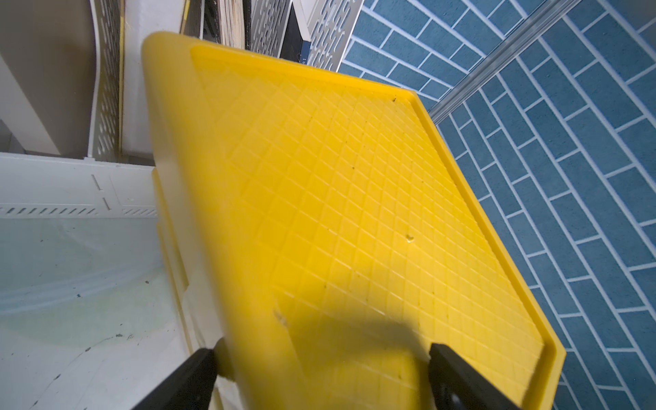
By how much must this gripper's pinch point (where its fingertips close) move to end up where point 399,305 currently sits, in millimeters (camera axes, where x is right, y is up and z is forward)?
(34, 16, 2)

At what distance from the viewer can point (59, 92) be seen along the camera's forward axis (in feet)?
0.565

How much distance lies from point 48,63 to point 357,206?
0.231m

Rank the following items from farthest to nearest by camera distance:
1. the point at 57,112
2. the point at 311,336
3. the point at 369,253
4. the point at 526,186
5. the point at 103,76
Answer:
the point at 526,186
the point at 103,76
the point at 57,112
the point at 369,253
the point at 311,336

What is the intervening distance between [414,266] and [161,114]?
0.123 metres

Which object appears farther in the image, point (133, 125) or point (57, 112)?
point (133, 125)

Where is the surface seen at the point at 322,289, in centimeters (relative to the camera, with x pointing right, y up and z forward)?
(0.1, -2.4, 8.3)

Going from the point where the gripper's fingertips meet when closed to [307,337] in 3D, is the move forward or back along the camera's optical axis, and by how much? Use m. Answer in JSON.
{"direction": "back", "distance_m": 0.021}

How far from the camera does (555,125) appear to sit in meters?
0.482

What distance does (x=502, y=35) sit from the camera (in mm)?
508

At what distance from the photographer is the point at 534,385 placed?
121 mm

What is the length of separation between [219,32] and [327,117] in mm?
172

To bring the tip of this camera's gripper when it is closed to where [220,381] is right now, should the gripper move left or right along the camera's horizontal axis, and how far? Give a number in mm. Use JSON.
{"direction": "left", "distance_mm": 36}

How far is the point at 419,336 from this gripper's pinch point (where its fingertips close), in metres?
0.041

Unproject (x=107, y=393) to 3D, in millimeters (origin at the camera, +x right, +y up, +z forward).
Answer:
(-183, -139, 195)

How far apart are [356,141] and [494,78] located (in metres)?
0.659

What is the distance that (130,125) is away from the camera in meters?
0.225

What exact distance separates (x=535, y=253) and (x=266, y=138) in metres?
0.670

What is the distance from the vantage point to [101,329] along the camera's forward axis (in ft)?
0.682

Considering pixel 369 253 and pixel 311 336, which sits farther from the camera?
pixel 369 253

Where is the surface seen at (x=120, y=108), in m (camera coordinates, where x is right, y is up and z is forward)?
(-0.183, 0.097, 0.211)

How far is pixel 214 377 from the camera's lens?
0.294 feet

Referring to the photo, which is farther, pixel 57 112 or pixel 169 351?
pixel 169 351

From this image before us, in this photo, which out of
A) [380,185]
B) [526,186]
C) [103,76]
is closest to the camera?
[380,185]

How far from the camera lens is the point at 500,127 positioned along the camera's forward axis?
0.561m

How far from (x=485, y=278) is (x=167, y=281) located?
285mm

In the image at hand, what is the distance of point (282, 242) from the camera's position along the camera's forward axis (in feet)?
0.274
